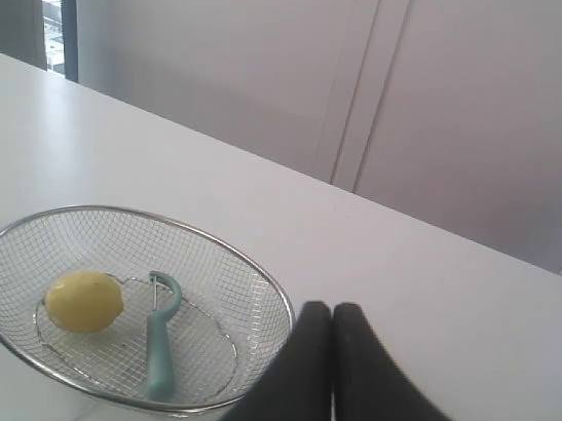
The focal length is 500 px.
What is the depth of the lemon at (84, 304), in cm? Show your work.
Physical span: about 5.5 cm
Opposite edges: (84, 272), (84, 332)
Span in the image = 332 - 272 = 60 px
Distance = focal length * physical span / span in the image = 500 * 5.5 / 60 = 45.8 cm
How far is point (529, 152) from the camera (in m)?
1.143
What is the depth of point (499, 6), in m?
1.019
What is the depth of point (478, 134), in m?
1.164
